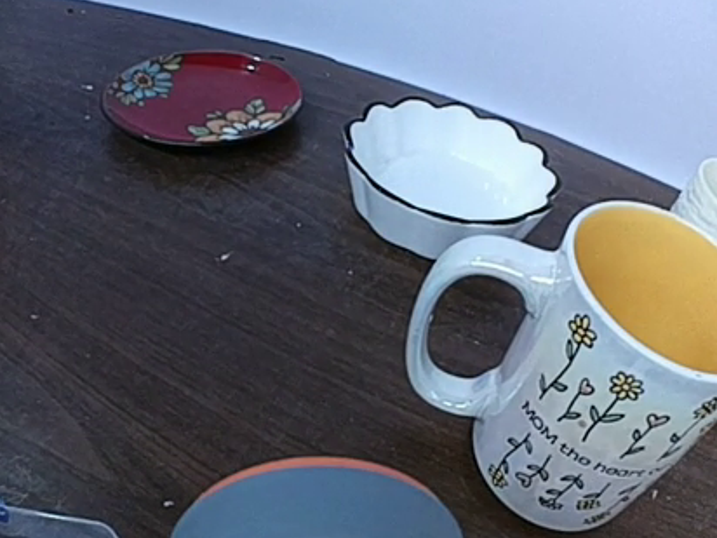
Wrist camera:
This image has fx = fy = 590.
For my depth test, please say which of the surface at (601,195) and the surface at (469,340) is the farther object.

The surface at (601,195)

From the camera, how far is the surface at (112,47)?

About 52.6 cm

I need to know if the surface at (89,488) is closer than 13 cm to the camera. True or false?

False

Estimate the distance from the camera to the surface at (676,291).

About 22.4 cm

